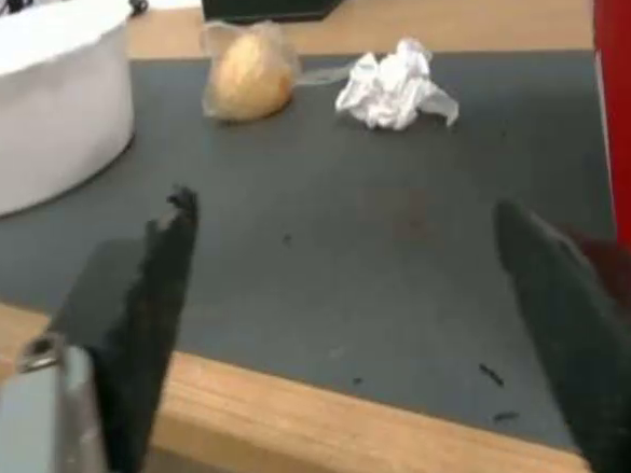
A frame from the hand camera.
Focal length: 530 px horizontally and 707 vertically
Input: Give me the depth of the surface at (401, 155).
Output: 41.3 centimeters
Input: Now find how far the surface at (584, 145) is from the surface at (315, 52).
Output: 35.1 centimeters
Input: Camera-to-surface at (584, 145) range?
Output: 38.7 centimeters
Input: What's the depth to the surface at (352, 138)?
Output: 44.8 centimeters
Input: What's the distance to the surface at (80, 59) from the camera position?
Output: 42.5 centimeters
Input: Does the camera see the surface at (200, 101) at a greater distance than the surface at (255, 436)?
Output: yes
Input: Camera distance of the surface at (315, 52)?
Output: 65.1 centimeters
